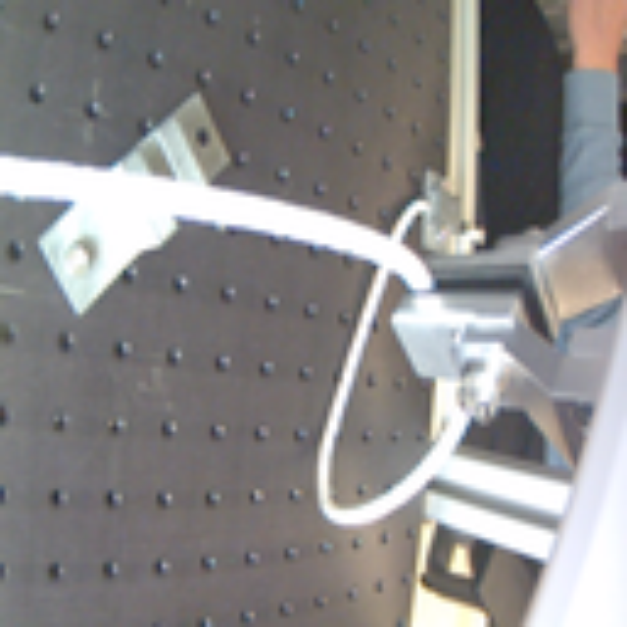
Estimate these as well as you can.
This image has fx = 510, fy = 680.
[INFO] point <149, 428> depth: 22.2 cm
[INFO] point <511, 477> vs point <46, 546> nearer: point <46, 546>
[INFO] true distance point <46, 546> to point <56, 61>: 15.4 cm
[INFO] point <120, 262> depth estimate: 20.9 cm
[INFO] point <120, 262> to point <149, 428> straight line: 5.7 cm
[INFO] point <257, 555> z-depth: 25.8 cm
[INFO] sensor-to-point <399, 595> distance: 32.8 cm
